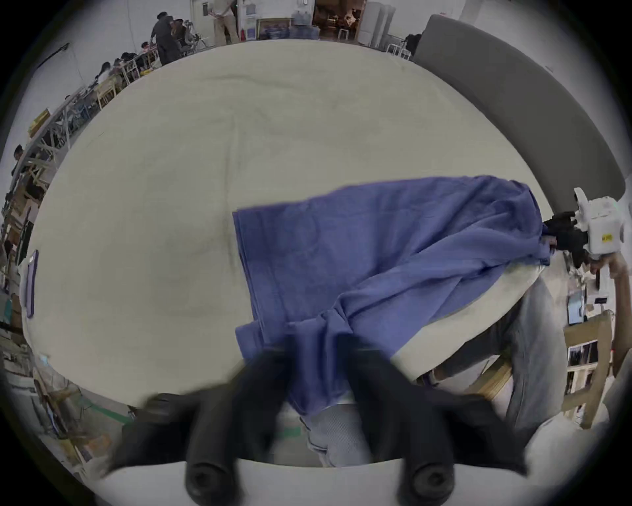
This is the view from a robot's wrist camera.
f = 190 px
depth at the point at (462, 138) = 284 millimetres
